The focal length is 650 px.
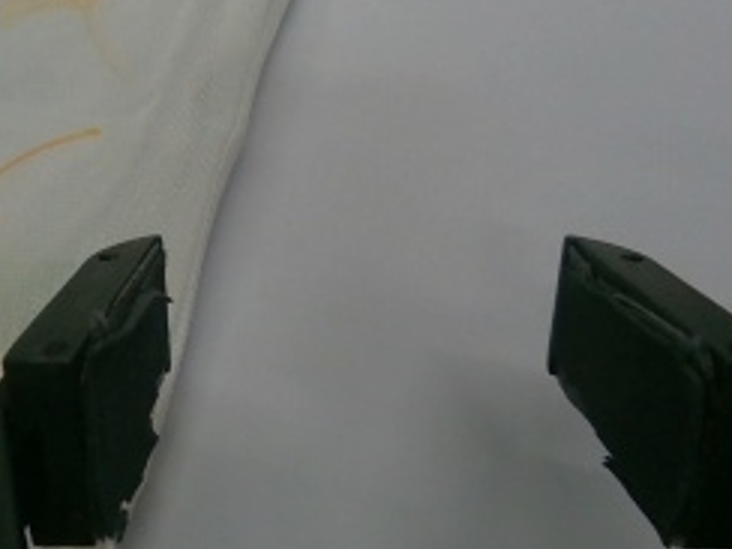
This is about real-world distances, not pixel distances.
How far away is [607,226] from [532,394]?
0.042m

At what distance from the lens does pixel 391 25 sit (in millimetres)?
172

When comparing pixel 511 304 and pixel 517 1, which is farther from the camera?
pixel 517 1

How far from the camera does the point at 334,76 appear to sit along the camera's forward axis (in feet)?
0.536

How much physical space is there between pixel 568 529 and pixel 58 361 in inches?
3.68

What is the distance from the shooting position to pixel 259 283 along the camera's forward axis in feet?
0.451

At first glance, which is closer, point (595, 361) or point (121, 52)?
point (595, 361)

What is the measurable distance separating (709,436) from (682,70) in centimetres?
12.2

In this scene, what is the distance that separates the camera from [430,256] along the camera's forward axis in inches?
5.57

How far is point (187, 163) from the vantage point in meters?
0.149

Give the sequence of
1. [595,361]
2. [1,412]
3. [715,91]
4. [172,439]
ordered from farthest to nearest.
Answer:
[715,91]
[172,439]
[595,361]
[1,412]

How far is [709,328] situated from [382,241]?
7.7cm

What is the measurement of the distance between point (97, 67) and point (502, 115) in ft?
0.340

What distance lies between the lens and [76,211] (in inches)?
5.62

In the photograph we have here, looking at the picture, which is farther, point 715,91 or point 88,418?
point 715,91

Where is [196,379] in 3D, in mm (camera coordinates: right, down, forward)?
(-34, 21, 128)

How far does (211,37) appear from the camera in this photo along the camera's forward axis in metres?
0.166

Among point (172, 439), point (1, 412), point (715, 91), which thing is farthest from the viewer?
point (715, 91)

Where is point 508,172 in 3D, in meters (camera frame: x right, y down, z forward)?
(0.032, -0.023, 0.151)

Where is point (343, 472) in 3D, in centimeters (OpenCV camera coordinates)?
(-0.4, 3.6, 12.2)

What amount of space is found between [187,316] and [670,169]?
0.111 metres

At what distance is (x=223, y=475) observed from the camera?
0.120 metres

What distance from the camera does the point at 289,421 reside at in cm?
12.5
